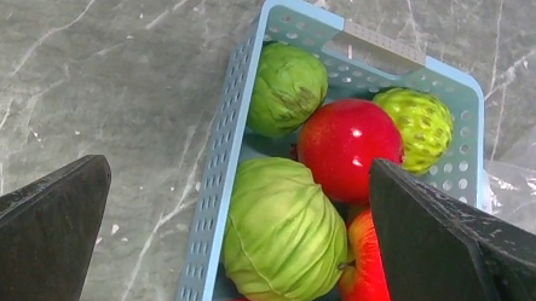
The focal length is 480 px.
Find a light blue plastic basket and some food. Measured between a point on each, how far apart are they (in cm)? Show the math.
Light blue plastic basket: pixel (366, 63), depth ≈ 38.2 cm
Food: pixel (284, 254), depth ≈ 27.3 cm
Offset across the image ≈ 14.1 cm
Depth offset = 38.2 − 27.3 = 10.9 cm
Total distance = √(offset across the image² + depth offset²) = √(14.1² + 10.9²) = 17.8 cm
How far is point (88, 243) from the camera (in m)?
0.13
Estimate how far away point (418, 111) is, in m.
0.37
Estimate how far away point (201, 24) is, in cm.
39.2
